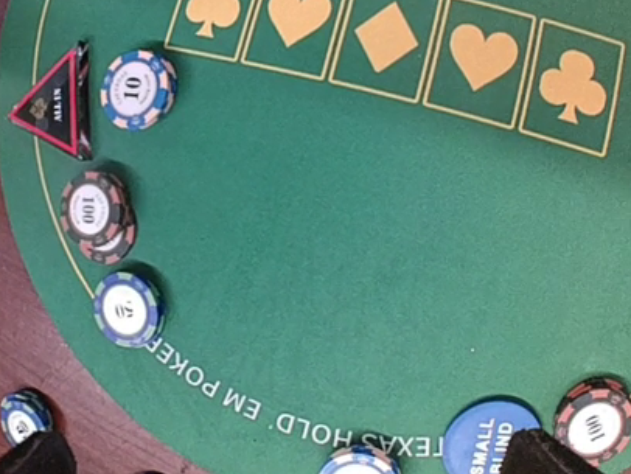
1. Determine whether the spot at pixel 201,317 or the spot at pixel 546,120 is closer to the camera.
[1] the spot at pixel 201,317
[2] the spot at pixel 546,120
2
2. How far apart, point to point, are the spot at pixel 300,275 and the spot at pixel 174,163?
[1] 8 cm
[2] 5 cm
1
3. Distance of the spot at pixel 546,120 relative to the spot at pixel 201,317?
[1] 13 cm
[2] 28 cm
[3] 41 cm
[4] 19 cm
4
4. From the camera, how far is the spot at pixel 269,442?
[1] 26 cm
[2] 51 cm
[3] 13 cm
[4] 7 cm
1
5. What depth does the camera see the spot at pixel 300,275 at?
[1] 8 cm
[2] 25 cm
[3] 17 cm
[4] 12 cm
2
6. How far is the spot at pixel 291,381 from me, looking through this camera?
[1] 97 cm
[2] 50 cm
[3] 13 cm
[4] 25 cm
4
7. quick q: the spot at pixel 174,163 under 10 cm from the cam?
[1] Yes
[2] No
2
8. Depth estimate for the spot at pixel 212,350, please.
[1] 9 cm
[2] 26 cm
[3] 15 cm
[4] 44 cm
2
